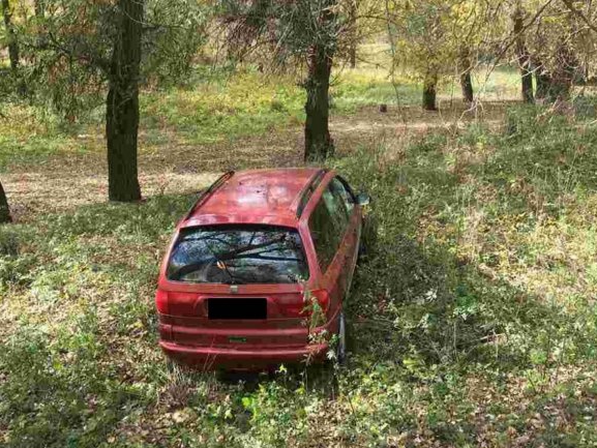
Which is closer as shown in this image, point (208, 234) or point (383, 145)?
point (208, 234)

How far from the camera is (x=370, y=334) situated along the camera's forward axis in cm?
571

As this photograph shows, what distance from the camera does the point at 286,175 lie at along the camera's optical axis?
21.1ft

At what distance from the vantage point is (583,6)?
7534mm

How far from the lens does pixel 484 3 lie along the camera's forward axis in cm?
714

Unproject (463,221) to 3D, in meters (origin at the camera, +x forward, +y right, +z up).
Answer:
(7.98, 2.29, 0.03)

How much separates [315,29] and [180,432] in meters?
9.25

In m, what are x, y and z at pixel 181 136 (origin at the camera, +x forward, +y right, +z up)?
(23.36, -4.78, 3.59)

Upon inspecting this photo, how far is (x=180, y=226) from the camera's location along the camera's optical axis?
5.24 metres

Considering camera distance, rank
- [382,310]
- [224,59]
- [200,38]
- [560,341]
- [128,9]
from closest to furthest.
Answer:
[560,341], [382,310], [128,9], [200,38], [224,59]

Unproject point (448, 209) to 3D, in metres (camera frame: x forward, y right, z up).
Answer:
(8.19, 2.14, 0.21)

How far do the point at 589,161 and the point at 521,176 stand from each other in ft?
4.25

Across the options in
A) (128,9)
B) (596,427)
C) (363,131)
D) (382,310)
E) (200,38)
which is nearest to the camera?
(596,427)

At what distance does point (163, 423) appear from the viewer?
477 cm

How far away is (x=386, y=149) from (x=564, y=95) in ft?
13.9

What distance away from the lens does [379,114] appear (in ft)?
86.8

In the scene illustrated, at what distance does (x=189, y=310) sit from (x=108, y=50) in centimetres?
844

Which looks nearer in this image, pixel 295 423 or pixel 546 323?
pixel 295 423

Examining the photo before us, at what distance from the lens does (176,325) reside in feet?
16.6

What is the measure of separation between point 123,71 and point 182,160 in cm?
771

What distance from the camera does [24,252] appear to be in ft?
27.0

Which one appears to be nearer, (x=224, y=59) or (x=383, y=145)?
(x=383, y=145)

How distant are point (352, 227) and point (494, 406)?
278cm
